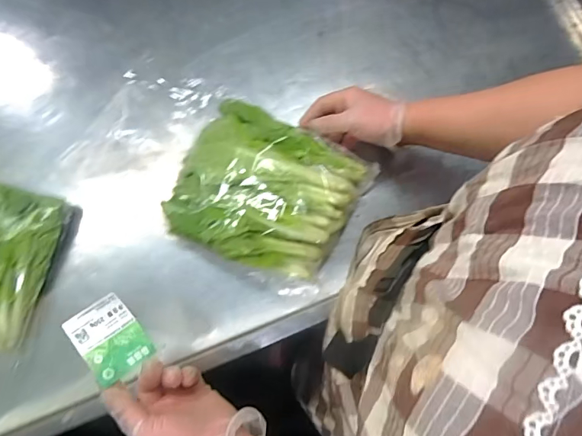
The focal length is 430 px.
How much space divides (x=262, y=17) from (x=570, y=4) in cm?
46.8

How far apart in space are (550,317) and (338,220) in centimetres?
38.0

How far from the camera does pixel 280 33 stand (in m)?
0.647

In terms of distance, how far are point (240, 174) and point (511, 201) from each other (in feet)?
1.140

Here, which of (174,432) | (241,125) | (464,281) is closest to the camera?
(464,281)

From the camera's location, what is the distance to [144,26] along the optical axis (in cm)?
65.4

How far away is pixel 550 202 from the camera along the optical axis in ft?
0.715

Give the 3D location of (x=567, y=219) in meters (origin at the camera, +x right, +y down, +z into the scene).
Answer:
(0.132, 0.001, 0.205)

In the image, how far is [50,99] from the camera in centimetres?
62.2

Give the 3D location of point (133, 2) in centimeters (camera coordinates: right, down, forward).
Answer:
(-24.3, -33.2, 66.1)

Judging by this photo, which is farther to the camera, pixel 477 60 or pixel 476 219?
pixel 477 60

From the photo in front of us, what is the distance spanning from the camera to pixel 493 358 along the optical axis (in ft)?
0.618

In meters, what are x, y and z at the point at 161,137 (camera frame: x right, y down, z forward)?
(-0.181, -0.112, 0.599)

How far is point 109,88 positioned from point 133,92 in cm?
3.7

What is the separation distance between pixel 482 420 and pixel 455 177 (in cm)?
46.1

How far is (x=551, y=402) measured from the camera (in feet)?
0.528

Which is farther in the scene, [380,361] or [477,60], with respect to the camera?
[477,60]

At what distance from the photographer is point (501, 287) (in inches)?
8.47

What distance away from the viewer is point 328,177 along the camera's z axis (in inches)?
21.67

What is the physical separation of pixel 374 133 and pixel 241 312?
0.284 m

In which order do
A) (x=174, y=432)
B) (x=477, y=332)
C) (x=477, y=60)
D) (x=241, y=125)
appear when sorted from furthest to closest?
(x=477, y=60)
(x=241, y=125)
(x=174, y=432)
(x=477, y=332)

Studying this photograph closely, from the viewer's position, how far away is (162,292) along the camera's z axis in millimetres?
581

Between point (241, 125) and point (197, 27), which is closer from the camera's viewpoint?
point (241, 125)
